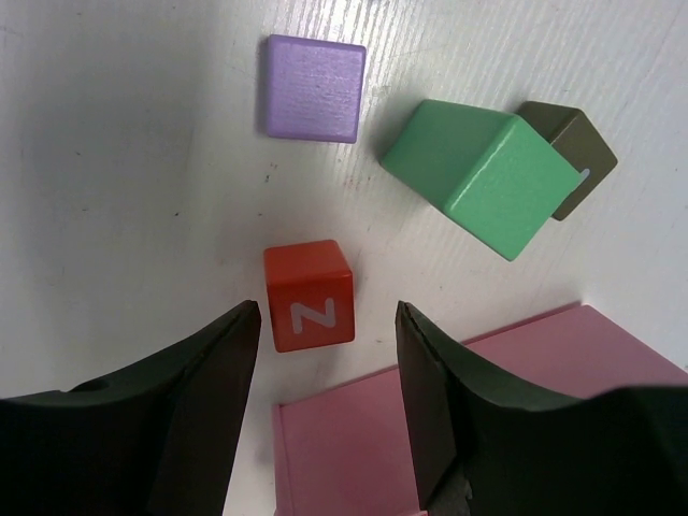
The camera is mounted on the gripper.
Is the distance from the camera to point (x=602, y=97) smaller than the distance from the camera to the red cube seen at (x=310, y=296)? No
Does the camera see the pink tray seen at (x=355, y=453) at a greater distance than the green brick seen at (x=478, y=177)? Yes
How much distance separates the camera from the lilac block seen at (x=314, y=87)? The depth is 12.9cm.
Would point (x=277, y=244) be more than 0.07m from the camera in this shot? Yes
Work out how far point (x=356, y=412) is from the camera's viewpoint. Somewhere near 18.5cm.
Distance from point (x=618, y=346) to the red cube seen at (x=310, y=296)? Just about 13.8cm.
